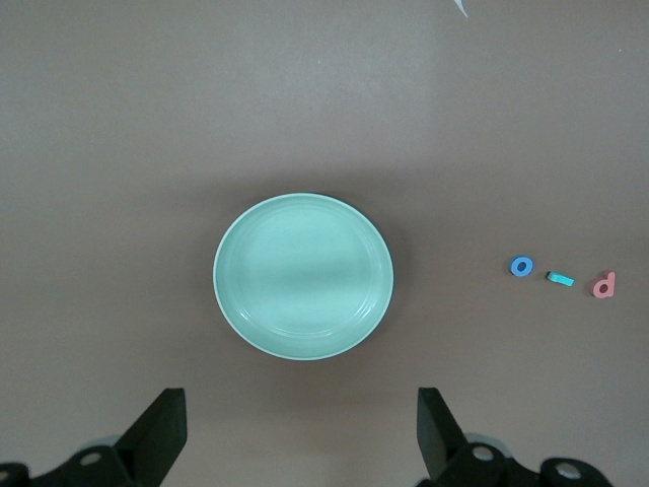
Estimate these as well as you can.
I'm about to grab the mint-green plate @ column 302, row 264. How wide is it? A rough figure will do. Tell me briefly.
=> Around 0.20 m across.
